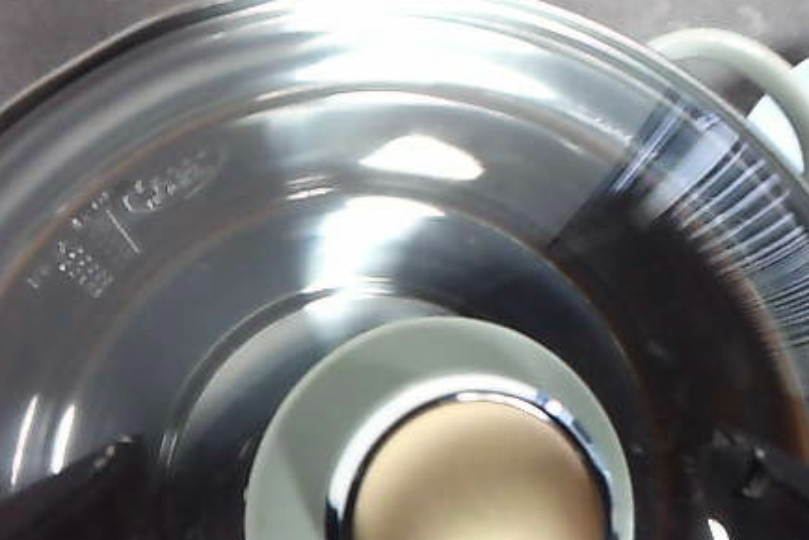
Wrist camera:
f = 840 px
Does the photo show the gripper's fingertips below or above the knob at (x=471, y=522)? The gripper's fingertips appear above the knob at (x=471, y=522) in the photo.
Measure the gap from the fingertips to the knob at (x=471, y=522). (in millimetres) Estimated at 30 mm.
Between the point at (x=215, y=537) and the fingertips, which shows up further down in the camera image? The point at (x=215, y=537) is further down in the camera image.
